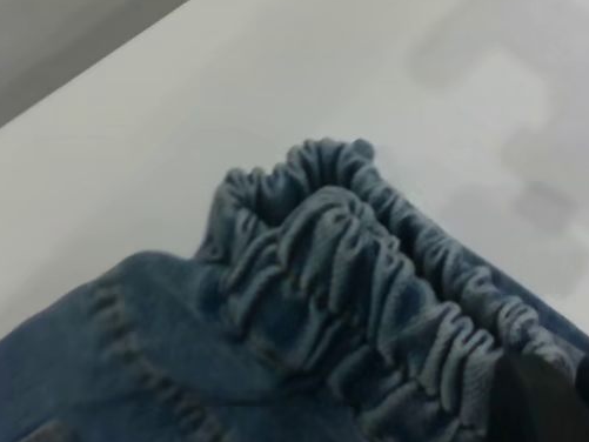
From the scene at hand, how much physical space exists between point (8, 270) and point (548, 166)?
0.289m

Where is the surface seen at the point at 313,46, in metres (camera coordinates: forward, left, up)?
(0.427, -0.011, 0.102)

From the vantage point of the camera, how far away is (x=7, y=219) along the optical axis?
0.389 metres

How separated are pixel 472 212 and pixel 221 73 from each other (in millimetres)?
165

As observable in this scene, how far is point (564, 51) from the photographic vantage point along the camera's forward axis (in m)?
0.416

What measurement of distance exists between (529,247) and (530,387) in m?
0.272

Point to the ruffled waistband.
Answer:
(369,295)

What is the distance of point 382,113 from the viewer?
407mm

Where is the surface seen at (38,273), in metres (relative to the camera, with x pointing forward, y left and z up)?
(0.369, 0.131, -0.027)

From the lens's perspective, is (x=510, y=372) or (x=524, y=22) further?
(x=524, y=22)

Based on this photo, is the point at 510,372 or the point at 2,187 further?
the point at 2,187

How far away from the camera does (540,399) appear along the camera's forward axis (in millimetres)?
108

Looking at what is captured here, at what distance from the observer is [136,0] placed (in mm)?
491

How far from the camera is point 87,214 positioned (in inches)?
15.30

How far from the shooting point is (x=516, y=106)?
0.406 m

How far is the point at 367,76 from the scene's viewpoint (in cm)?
41.7

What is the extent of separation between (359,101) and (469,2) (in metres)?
0.089
